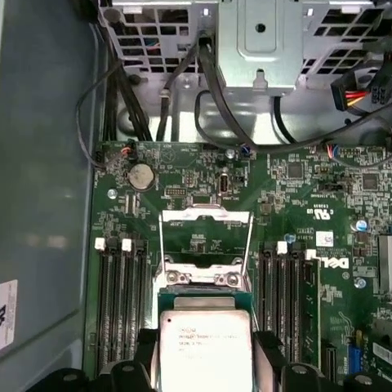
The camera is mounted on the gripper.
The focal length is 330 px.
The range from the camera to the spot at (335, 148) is 24.6 centimetres.
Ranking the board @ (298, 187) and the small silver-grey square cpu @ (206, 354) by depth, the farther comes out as the board.
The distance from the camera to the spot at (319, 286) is 22.1 centimetres.
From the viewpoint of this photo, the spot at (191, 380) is 14.6 centimetres away.
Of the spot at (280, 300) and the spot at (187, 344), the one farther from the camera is the spot at (280, 300).
